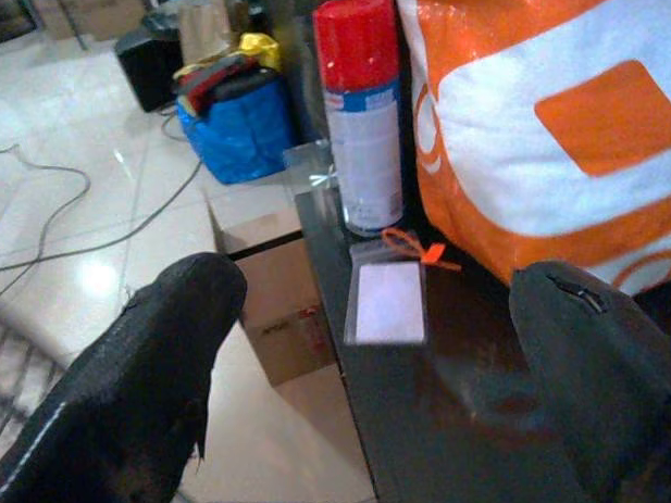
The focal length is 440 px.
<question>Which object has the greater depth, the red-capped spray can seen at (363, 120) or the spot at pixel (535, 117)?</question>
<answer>red-capped spray can seen at (363, 120)</answer>
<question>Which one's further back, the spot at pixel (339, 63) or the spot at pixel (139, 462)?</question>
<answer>spot at pixel (339, 63)</answer>
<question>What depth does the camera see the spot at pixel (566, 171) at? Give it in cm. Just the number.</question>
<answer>24.2</answer>
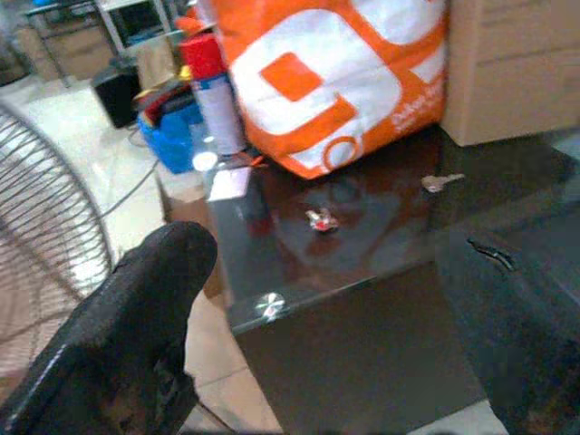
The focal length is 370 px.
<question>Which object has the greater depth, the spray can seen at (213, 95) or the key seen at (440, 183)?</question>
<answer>spray can</answer>
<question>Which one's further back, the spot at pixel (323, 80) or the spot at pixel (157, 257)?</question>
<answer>spot at pixel (323, 80)</answer>
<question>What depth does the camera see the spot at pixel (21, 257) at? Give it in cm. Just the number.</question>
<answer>39.9</answer>
